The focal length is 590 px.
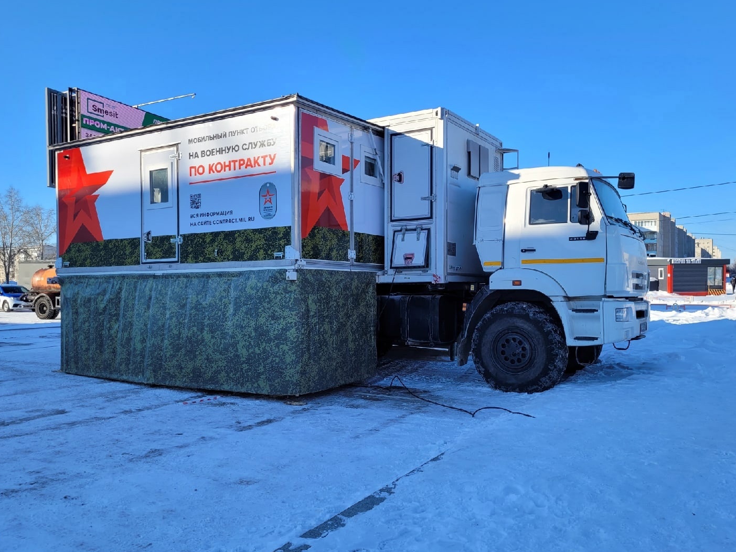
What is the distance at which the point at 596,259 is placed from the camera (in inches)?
296

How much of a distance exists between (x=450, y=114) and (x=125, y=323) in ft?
18.9

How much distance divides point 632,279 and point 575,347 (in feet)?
4.98

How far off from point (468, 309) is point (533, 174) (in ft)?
6.69

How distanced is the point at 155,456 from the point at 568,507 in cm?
341

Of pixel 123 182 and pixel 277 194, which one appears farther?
pixel 123 182

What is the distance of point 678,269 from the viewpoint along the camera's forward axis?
46.0 metres

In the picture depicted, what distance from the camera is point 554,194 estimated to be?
7.80 meters

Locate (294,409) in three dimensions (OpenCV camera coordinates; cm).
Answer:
(-90, 162, 719)

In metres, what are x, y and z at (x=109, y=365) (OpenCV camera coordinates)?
(-4.02, 1.39, 9.17)

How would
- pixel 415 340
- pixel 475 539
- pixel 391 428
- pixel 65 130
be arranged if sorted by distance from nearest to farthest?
pixel 475 539, pixel 391 428, pixel 415 340, pixel 65 130

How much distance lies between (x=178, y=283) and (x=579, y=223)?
18.1ft

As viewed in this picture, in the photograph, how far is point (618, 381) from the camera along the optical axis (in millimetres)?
8426

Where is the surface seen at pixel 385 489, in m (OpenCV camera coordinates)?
(0.12, 1.52, 4.21)

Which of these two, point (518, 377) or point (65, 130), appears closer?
point (518, 377)

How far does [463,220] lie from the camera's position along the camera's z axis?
881cm

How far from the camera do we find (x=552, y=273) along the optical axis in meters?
7.75

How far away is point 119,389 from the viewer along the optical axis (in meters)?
8.60

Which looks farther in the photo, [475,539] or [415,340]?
[415,340]

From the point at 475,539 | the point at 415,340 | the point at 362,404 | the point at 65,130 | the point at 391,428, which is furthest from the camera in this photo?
the point at 65,130

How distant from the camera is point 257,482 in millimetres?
4420

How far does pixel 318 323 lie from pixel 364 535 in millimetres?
4277

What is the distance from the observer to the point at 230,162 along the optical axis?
26.2 ft
